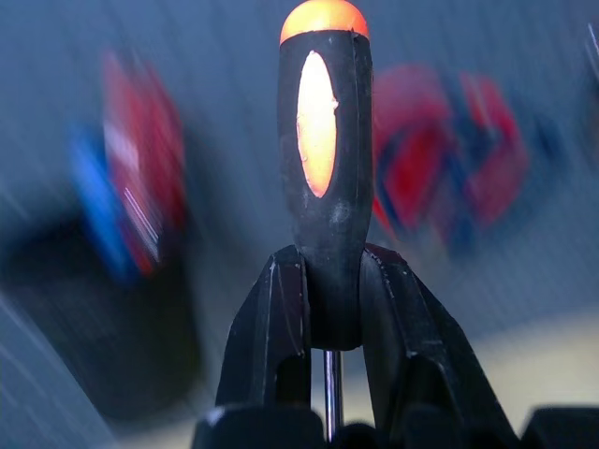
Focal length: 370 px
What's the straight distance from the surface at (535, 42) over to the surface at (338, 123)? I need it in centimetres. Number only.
20.1

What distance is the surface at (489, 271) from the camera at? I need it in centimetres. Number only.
28.0

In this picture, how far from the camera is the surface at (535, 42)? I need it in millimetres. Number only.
213

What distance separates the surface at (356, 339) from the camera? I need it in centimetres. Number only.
9.0

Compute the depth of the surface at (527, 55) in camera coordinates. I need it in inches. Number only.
8.4

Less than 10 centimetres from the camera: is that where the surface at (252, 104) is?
No

